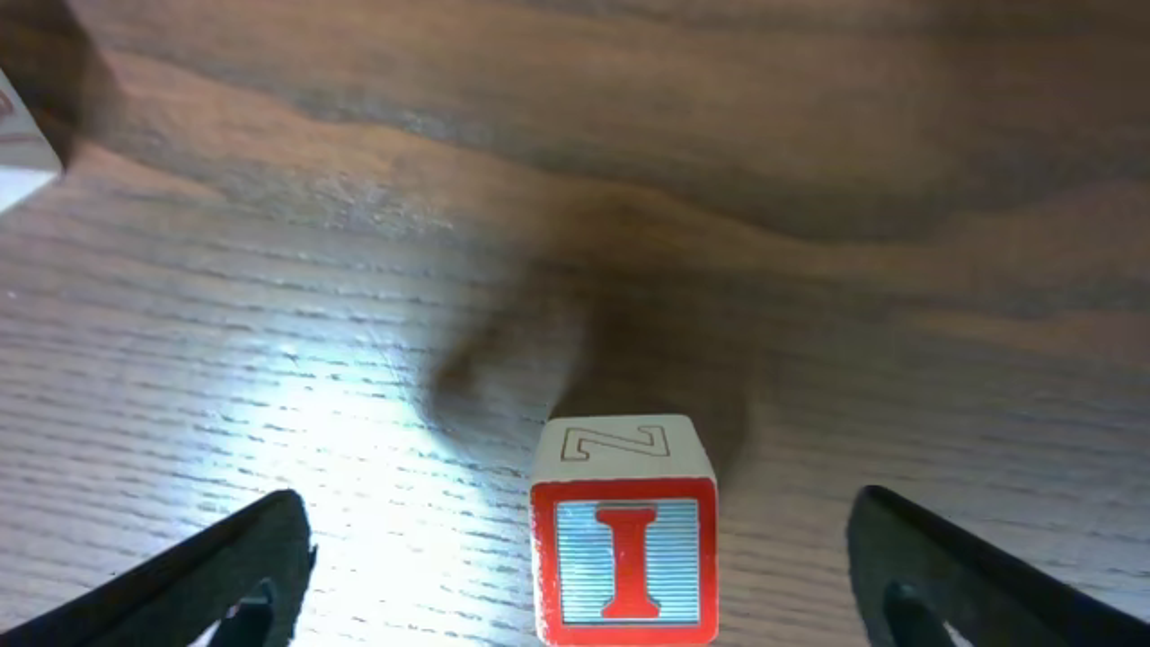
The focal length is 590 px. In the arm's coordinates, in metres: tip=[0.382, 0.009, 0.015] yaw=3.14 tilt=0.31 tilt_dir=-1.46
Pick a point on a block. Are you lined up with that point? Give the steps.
Block: at (624, 495)
Spot straight below the gripper: (568, 535)
Gap right in the image ≈ 0.008 m
Gap up in the image ≈ 0.008 m
Image right, in the arm's axes = (cos(yaw), sin(yaw)) = (cos(3.14), sin(3.14)) = (-1.000, 0.002)
Image up, in the arm's axes = (-sin(yaw), cos(yaw)) = (-0.002, -1.000)
Move = gap right × image right + gap up × image up = 0.008 × (-1.000, 0.002) + 0.008 × (-0.002, -1.000) = (-0.008, -0.008) m
New position = tip + move = (0.382, 0.009) + (-0.008, -0.008) = (0.374, 0.001) m
Length of the move = √((-0.008)² + (-0.008)²) = 0.011 m
Lined up (within 0.02 m)? 0.011 < 0.02, so yes
